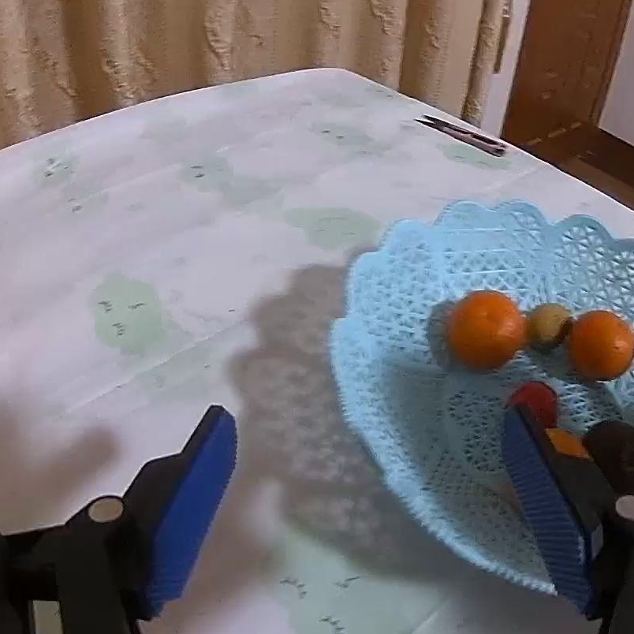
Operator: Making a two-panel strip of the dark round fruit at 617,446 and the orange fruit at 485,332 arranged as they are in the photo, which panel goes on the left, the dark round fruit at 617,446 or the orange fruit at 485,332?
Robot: the orange fruit
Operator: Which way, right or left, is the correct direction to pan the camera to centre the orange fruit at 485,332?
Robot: right
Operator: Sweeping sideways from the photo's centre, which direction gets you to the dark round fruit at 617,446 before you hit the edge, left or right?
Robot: right
